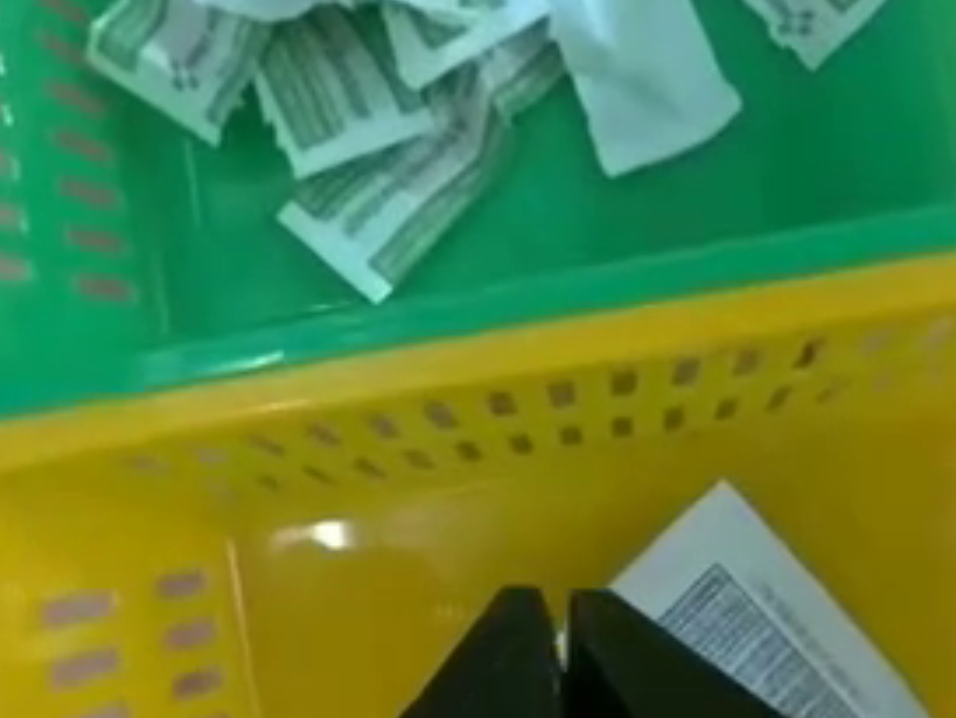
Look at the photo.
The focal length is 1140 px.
For this image, determine the depth of the white sachet at [656, 92]. Use a full sentence.
The z-distance from the camera to the white sachet at [656, 92] is 6.5 inches.

will need to grip the white packet at [344, 110], how wide is it
Use a full sentence.
The estimated width of the white packet at [344, 110] is 0.7 inches.

Please tell me the depth of the white packet at [344, 110] as seen from the camera. Use a full sentence.
The white packet at [344, 110] has a depth from the camera of 6.4 inches.

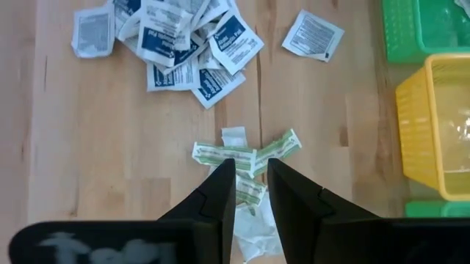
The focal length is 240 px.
For this image, determine the depth of the blue-printed alcohol wipe sachet at [236, 43]. Use a full sentence.
The z-distance from the camera to the blue-printed alcohol wipe sachet at [236, 43] is 9.2 inches.

will need to grip the blue-printed alcohol wipe sachet at [236, 43], how wide is it
Use a full sentence.
The estimated width of the blue-printed alcohol wipe sachet at [236, 43] is 1.7 inches.

Please tell me the depth of the green-striped packet at [280, 149] as seen from the camera. Use a full sentence.
The green-striped packet at [280, 149] has a depth from the camera of 9.0 inches.

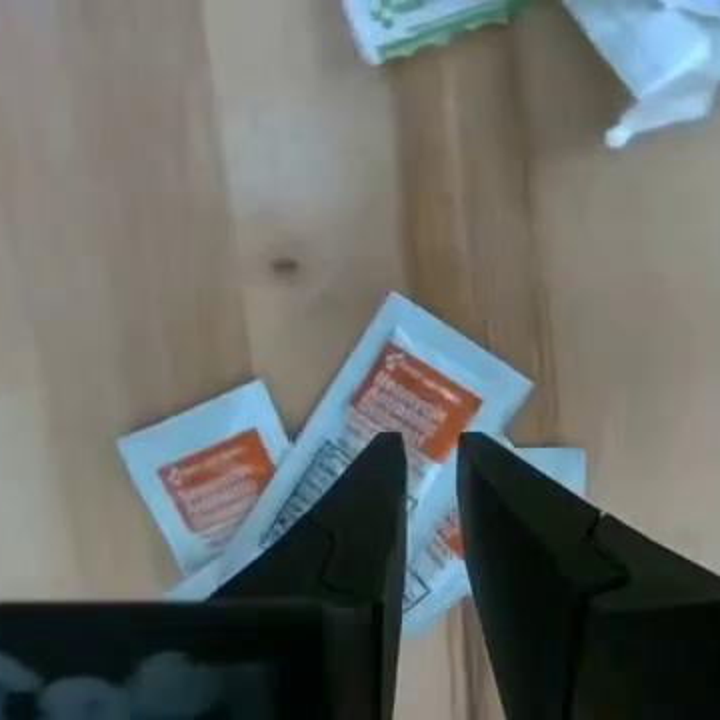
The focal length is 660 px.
For this image, determine the depth of the orange-red label at [215, 481]. Use a full sentence.
The z-distance from the camera to the orange-red label at [215, 481] is 5.2 inches.

will need to grip the orange-red label at [215, 481], how wide is it
Use a full sentence.
The estimated width of the orange-red label at [215, 481] is 0.6 inches.

Please tell me the depth of the orange-printed packet at [423, 387] as seen from the camera. Use a full sentence.
The orange-printed packet at [423, 387] has a depth from the camera of 5.0 inches.

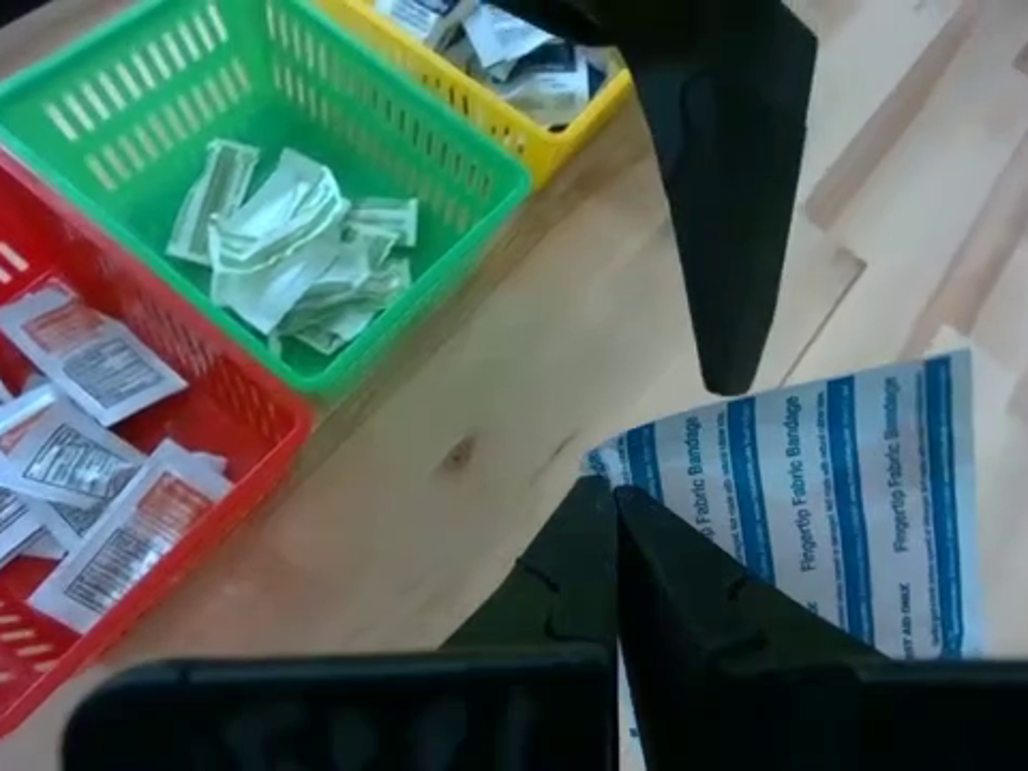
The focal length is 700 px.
For this image, determine the depth of the blue-striped white packet at [814, 472]. Use a full sentence.
The z-distance from the camera to the blue-striped white packet at [814, 472] is 4.4 inches.

will need to grip the bandage packet at [82, 345], how wide is it
Use a full sentence.
The estimated width of the bandage packet at [82, 345] is 1.2 inches.

Please tell me the depth of the yellow bin at [538, 146] as seen from the camera. Use a full sentence.
The yellow bin at [538, 146] has a depth from the camera of 10.2 inches.

